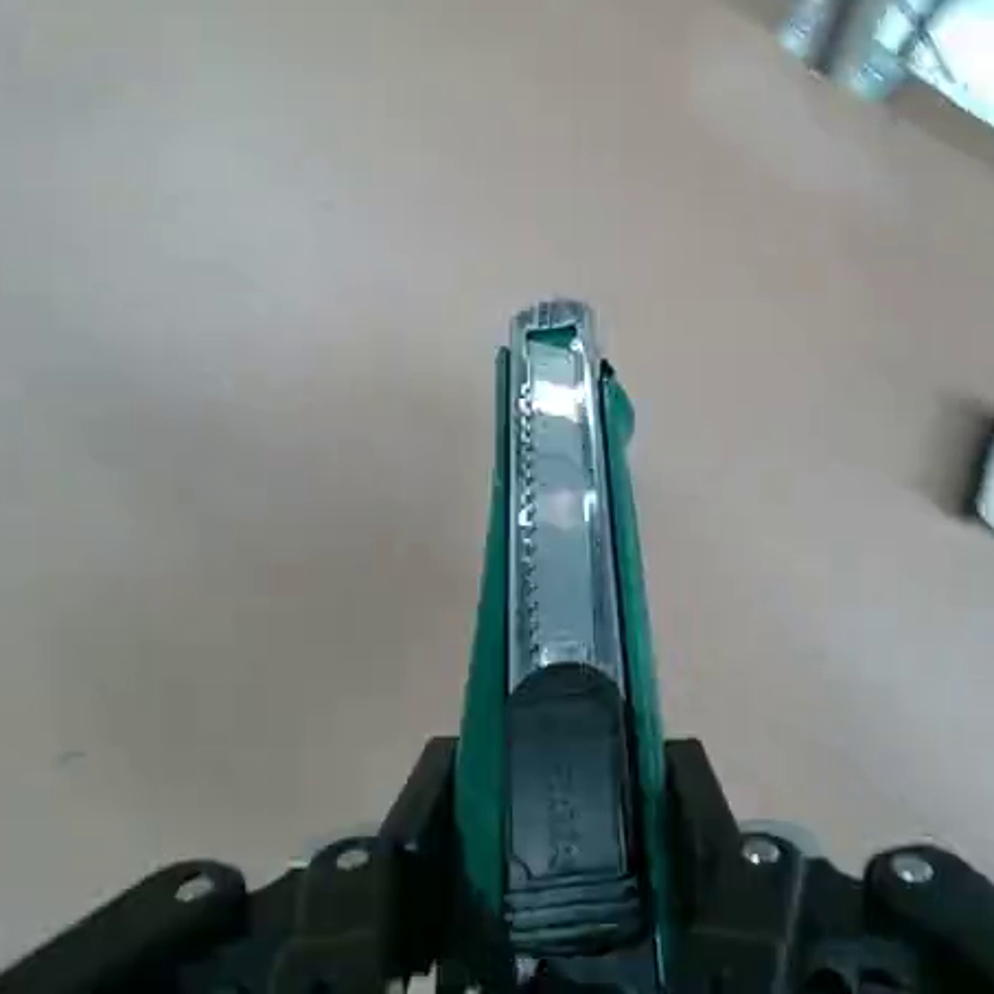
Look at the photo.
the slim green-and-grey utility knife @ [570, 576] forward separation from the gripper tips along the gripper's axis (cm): 1
